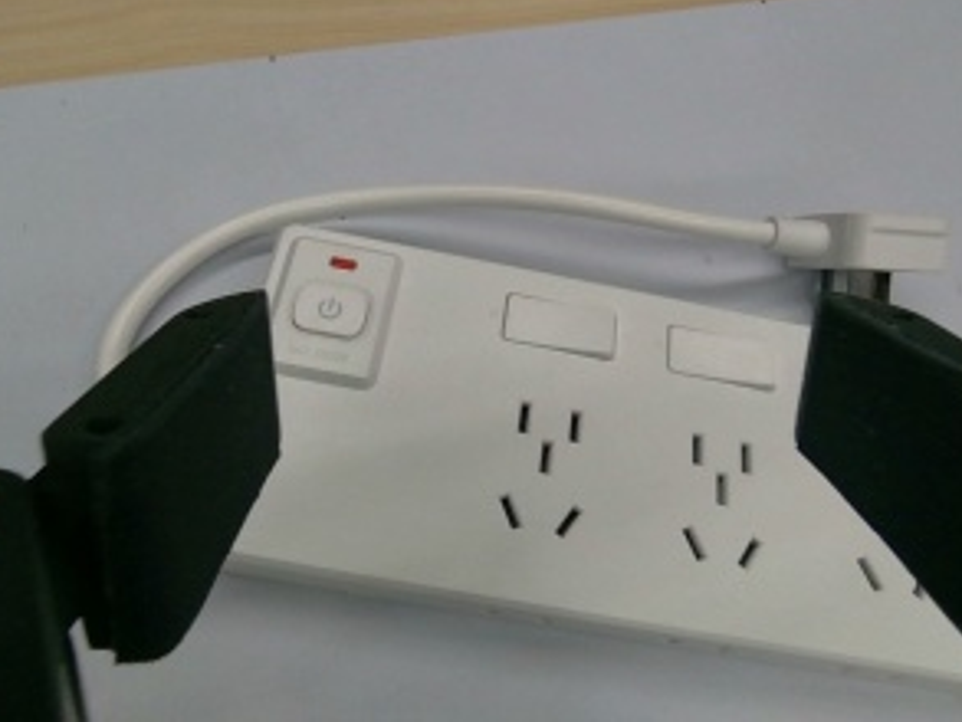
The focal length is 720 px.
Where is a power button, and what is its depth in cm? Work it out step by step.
Location: (329, 303)
Edge pixels: (297, 304), (365, 315)
Apparent size = sqrt((365 - 297)**2 + (315 - 304)**2) = 69 px
True size ~ 1.7 cm
Distance = focal length * true size / apparent size = 720 * 1.7 / 69 = 17.7 cm
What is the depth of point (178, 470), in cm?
7.4
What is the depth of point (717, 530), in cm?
16.9
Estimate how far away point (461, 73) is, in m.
0.25
